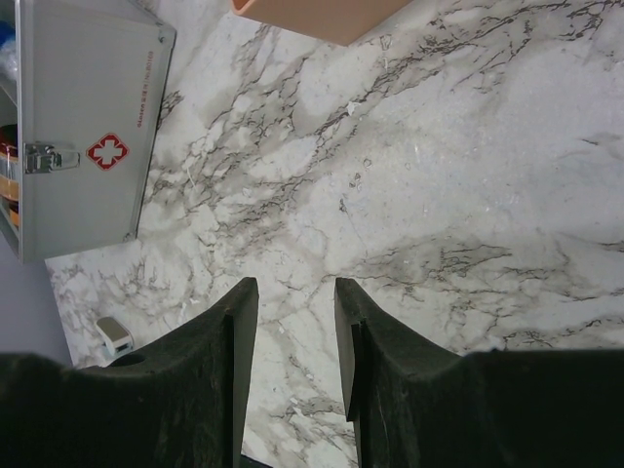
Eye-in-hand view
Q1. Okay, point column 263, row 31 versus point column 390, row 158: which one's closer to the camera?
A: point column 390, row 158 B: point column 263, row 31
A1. A

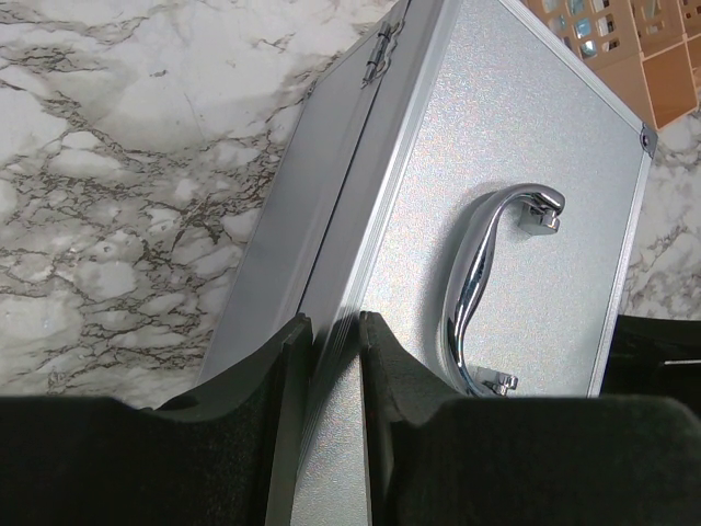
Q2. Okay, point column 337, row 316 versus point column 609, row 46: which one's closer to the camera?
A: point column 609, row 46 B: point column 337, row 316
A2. B

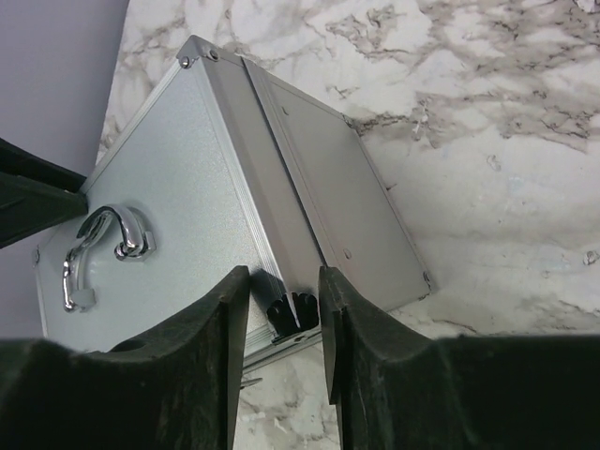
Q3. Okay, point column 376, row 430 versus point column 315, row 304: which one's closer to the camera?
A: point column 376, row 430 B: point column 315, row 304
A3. A

